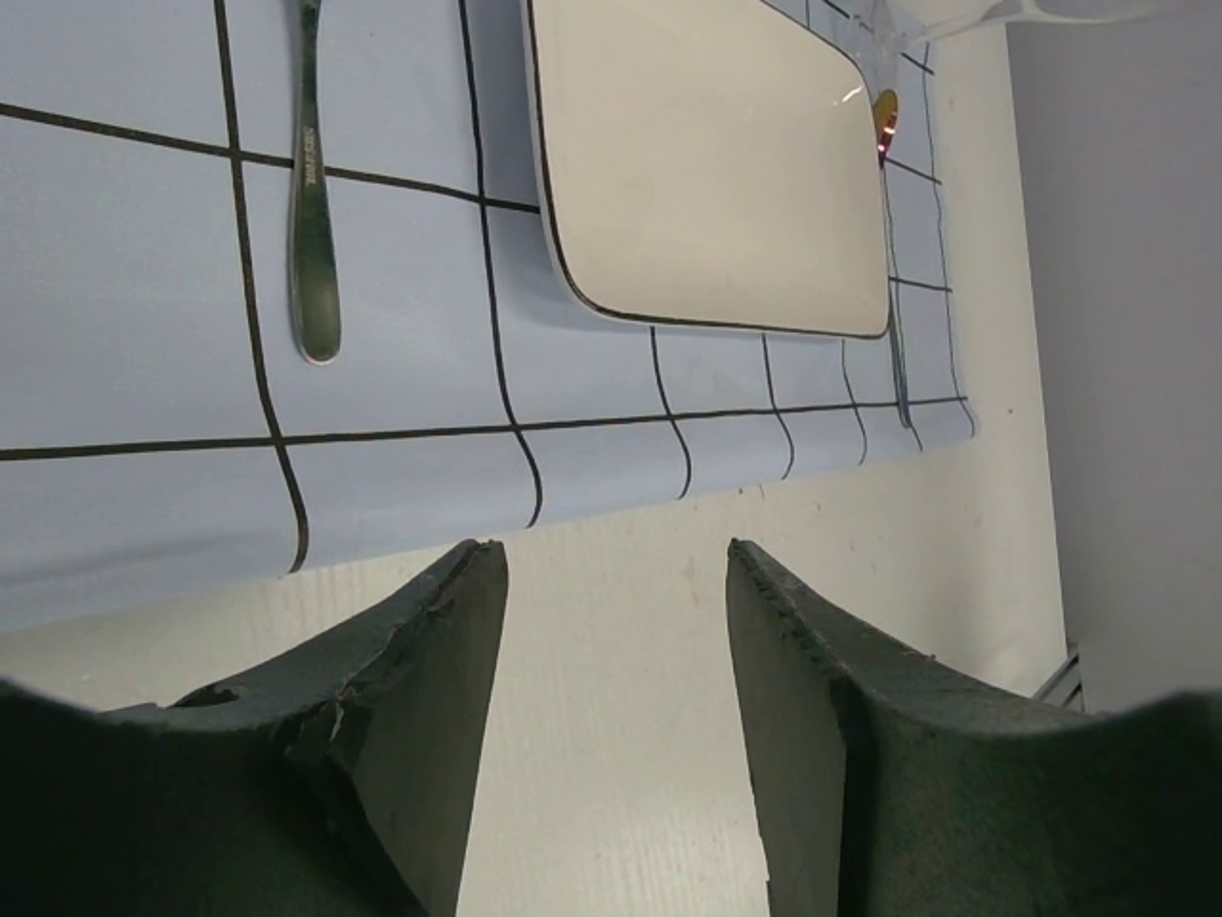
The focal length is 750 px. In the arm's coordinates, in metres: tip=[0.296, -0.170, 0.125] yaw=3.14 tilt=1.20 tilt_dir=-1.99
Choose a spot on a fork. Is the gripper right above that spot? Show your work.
Fork: at (312, 211)
Spot straight below the gripper: (374, 561)
Error right in the picture ≈ -0.024 m
Error up in the picture ≈ 0.101 m
Picture right, in the arm's axes = (cos(yaw), sin(yaw)) = (cos(3.14), sin(3.14)) = (-1.000, 0.002)
Picture up, in the arm's axes = (-sin(yaw), cos(yaw)) = (-0.002, -1.000)
Move = error right × picture right + error up × picture up = -0.024 × (-1.000, 0.002) + 0.101 × (-0.002, -1.000) = (0.024, -0.101) m
Target = tip + move = (0.296, -0.170) + (0.024, -0.101) = (0.320, -0.271) m
Length of the move = √(0.024² + (-0.101)²) = 0.104 m
Lined up (within 0.02 m)? 0.104 ≥ 0.02, so no
